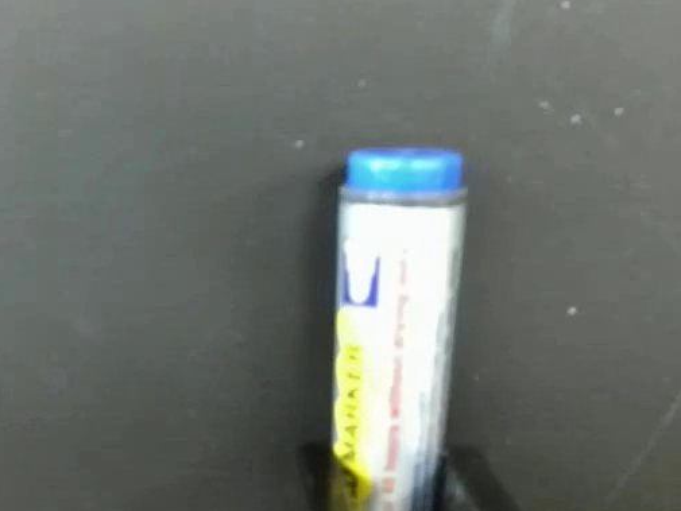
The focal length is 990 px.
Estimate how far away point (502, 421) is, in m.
0.18
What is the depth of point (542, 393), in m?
0.18
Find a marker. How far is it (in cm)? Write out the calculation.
Location: (401, 333)
Edges: (334, 390), (448, 396)
Apparent size = √((448 - 334)² + (396 - 390)²) = 114 px
True size ≈ 1.9 cm
Distance = focal length · true size / apparent size = 990 · 1.9 / 114 = 16.5 cm
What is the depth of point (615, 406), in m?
0.18
